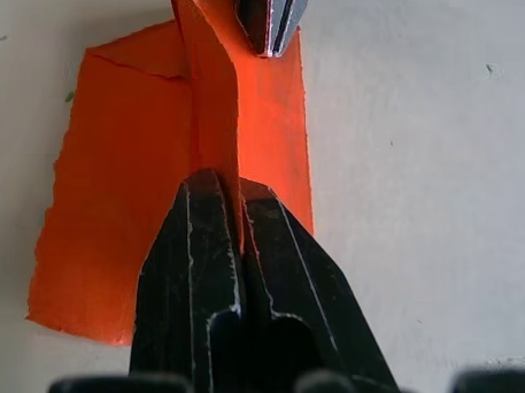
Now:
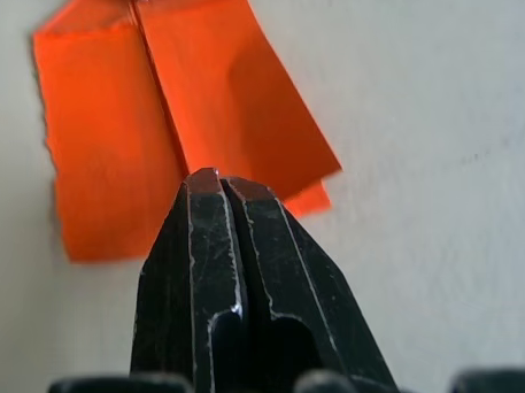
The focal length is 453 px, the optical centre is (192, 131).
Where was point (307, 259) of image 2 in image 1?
on the gripper
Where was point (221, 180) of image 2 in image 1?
on the gripper
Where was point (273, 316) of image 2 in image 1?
on the gripper
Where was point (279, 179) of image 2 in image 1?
hidden
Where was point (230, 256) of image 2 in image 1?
on the gripper
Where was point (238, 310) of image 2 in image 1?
on the gripper
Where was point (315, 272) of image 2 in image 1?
on the gripper
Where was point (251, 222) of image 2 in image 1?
on the gripper
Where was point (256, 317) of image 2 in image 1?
on the gripper
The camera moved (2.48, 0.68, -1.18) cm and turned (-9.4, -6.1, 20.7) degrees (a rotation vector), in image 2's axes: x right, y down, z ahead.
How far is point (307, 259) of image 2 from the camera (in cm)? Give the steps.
In image 1: it moves with the camera, so can't triangulate
Estimated depth ≈ 6.7 cm
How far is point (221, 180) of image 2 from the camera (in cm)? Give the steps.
In image 1: it moves with the camera, so can't triangulate
Estimated depth ≈ 9.2 cm
